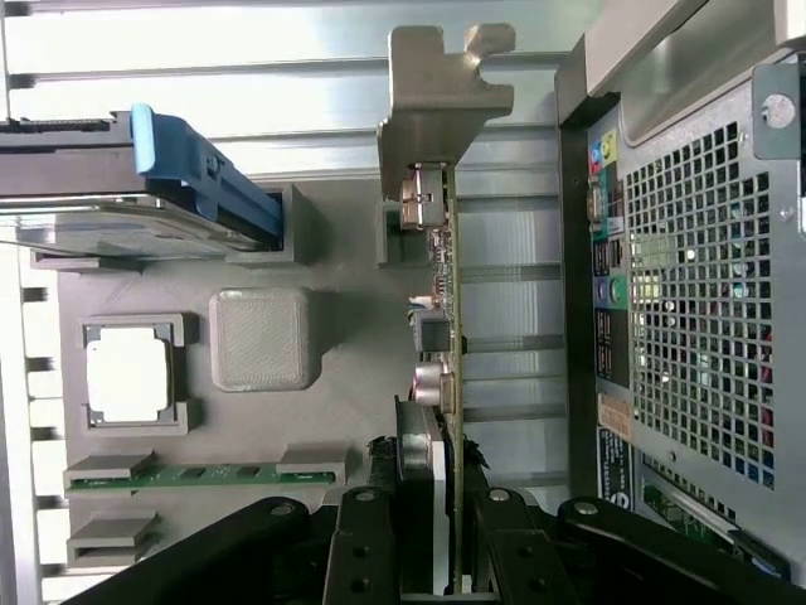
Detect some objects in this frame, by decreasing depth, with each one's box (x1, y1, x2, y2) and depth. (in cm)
1. green RAM stick: [68, 463, 335, 493], 25.8 cm
2. hard drive: [0, 105, 282, 258], 12.4 cm

